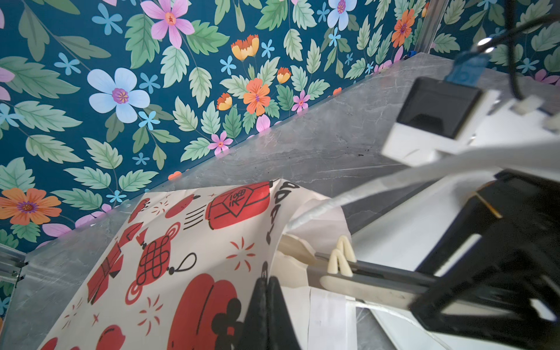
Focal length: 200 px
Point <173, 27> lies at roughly 326 mm from the camera.
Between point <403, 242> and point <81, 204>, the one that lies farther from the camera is point <81, 204>.
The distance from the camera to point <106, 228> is 391 mm.
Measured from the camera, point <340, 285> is 144 mm away.
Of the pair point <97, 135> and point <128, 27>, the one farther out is point <97, 135>.
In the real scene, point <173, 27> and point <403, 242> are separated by 477 mm, point to point.
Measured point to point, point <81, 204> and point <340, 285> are 517 mm apart.
